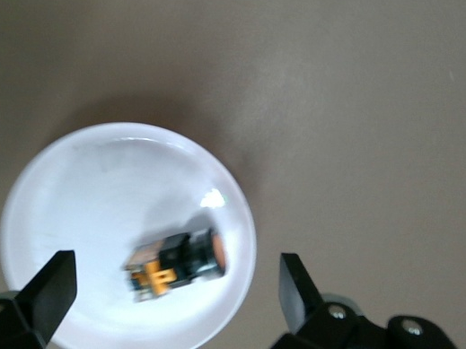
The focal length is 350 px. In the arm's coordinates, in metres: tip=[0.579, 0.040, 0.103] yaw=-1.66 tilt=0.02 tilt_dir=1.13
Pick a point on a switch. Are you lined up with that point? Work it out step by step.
Switch: pixel (178, 261)
Spot straight below the gripper: (191, 200)
Gap right in the image ≈ -0.008 m
Gap up in the image ≈ -0.034 m
Image right, in the arm's axes = (cos(yaw), sin(yaw)) = (cos(-1.66), sin(-1.66)) = (-0.089, -0.996)
Image up, in the arm's axes = (-sin(yaw), cos(yaw)) = (0.996, -0.089)
Move = gap right * image right + gap up * image up = -0.008 * (-0.089, -0.996) + (-0.034) * (0.996, -0.089) = (-0.033, 0.011) m
New position = tip + move = (0.579, 0.040) + (-0.033, 0.011) = (0.546, 0.051) m
Length of the move = sqrt((-0.033)^2 + 0.011^2) = 0.035 m
Lined up (within 0.02 m)? 0.035 >= 0.02, so no
